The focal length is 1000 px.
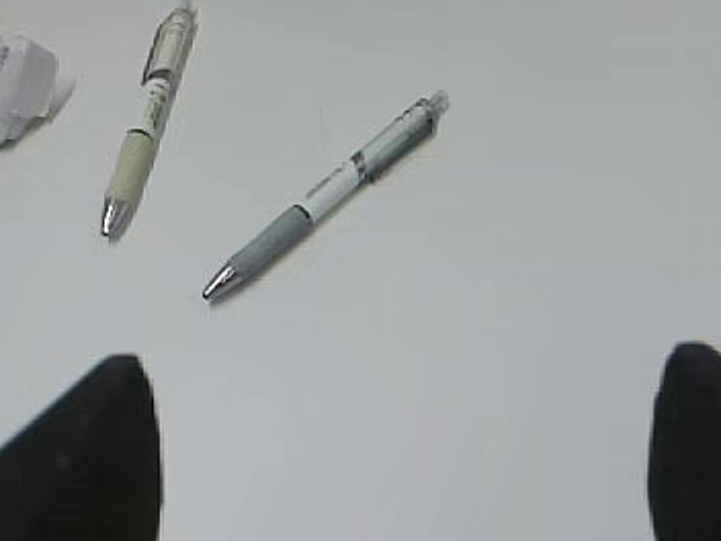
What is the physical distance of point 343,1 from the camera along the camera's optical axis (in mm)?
496

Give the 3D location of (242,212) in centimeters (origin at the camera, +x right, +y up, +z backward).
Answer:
(-4.9, 2.5, -42.3)

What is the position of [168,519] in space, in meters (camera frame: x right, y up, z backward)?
(-0.064, -0.083, -0.349)

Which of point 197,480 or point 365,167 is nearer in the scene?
point 197,480

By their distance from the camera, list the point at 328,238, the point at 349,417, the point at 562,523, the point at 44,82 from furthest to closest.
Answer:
1. the point at 44,82
2. the point at 328,238
3. the point at 349,417
4. the point at 562,523

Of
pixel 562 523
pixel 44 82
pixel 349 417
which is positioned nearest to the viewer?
pixel 562 523

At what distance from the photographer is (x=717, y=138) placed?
43.0 cm

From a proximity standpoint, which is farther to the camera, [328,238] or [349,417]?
[328,238]

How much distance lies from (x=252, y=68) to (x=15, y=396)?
0.184 metres

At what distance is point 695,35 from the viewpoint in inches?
18.36

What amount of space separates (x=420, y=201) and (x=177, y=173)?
0.349ft

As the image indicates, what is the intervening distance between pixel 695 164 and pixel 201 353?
0.220 meters

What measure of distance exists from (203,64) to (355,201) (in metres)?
0.112

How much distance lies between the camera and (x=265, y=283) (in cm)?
40.1

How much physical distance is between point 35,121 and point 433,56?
183 millimetres

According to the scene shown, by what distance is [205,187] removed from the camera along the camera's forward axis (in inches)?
17.00

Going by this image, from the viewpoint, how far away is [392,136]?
0.431 metres

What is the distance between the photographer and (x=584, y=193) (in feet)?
1.368

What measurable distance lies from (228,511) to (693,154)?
24.2 centimetres

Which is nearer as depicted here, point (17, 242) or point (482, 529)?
point (482, 529)

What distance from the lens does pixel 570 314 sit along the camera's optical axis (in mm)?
384

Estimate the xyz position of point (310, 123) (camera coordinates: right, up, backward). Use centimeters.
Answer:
(-2.2, 6.6, -44.9)

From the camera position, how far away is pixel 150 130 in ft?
1.455
